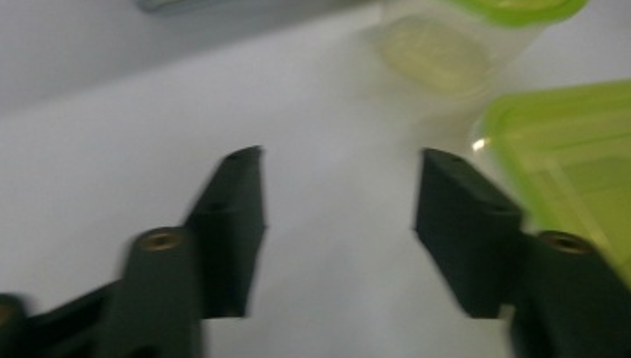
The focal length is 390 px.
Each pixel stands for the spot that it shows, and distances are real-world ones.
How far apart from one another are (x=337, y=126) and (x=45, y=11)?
0.17m

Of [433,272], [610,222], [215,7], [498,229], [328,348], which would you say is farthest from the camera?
[215,7]

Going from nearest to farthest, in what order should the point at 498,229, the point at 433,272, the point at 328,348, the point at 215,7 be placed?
the point at 498,229
the point at 328,348
the point at 433,272
the point at 215,7

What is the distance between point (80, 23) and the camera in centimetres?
20.2

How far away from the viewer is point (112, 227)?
147mm

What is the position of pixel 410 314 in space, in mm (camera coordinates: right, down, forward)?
(37, 52, 147)

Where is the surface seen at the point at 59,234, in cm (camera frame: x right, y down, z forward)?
(-9.6, 2.1, 14.2)

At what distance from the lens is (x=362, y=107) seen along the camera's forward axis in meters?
0.20

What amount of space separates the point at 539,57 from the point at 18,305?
29.0 cm

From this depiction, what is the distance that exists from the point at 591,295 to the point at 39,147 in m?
0.19

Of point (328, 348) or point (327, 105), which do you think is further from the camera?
point (327, 105)

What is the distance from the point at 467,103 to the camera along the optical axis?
218mm

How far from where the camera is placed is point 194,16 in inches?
8.62

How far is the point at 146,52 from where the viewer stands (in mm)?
199

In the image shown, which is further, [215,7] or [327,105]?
[215,7]

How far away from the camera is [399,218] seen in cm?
16.9

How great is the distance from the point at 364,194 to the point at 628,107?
19.2 cm

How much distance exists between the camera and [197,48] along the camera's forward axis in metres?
0.21

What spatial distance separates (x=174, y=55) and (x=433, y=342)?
7.16 inches

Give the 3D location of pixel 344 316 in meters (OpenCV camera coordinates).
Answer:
(0.011, 0.051, 0.142)

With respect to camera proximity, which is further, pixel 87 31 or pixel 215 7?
pixel 215 7

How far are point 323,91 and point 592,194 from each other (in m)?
0.15

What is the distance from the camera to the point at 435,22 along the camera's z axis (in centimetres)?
25.4
